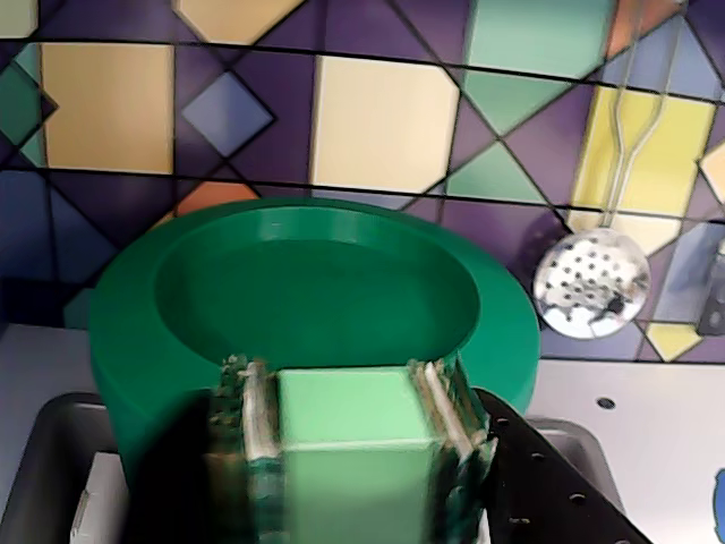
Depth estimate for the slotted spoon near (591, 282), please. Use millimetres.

The depth is 332 mm.

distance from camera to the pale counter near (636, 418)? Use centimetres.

Approximately 34.4 cm.

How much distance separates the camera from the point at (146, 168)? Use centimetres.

It's about 30.7 cm away.

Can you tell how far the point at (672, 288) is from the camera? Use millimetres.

It's roughly 361 mm from the lens.

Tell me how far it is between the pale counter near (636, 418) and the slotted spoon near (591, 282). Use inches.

Approximately 2.8 in.

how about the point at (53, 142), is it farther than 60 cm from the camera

No

